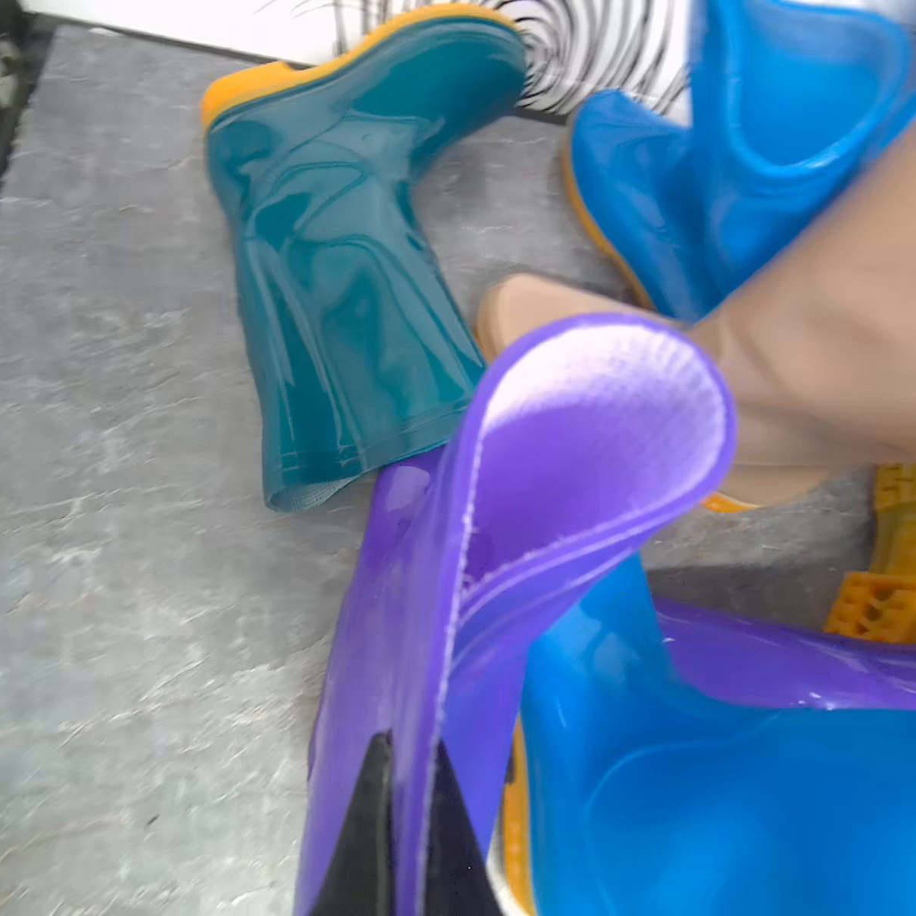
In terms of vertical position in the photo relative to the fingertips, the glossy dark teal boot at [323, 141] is further up.
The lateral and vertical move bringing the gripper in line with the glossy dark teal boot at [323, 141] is 5.4 centimetres left and 11.3 centimetres up.
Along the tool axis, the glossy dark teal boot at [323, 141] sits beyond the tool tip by 32.3 centimetres.
